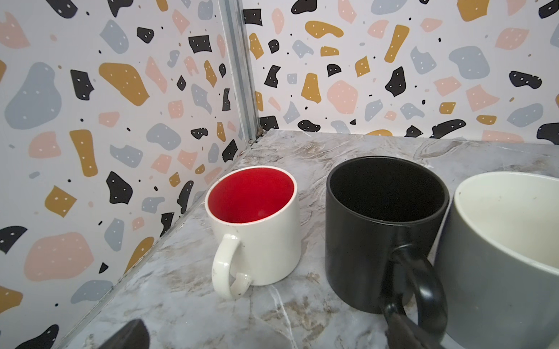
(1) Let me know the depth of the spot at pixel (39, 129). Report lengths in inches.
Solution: The camera is 9.0 inches from the spot at pixel (39, 129).
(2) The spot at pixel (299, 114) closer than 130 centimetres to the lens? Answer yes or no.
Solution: Yes
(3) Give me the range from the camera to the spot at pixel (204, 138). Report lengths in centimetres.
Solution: Somewhere near 44.1 centimetres.
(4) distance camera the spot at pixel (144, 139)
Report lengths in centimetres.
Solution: Somewhere near 33.2 centimetres.
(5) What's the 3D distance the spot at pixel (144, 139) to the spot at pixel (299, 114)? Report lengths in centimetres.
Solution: Just about 30.4 centimetres.
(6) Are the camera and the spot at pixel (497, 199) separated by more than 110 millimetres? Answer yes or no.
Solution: Yes
